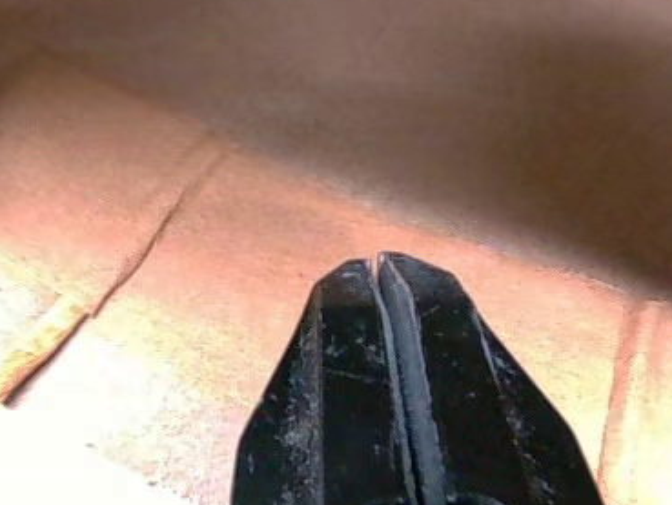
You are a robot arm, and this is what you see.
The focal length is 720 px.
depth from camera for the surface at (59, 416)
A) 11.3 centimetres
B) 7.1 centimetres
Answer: A) 11.3 centimetres
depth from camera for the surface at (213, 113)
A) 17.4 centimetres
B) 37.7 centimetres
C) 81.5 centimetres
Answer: A) 17.4 centimetres
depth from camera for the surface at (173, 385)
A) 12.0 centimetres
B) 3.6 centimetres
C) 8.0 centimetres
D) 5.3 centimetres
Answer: A) 12.0 centimetres
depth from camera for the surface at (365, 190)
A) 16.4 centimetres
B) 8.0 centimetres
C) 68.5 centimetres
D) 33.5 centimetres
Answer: A) 16.4 centimetres
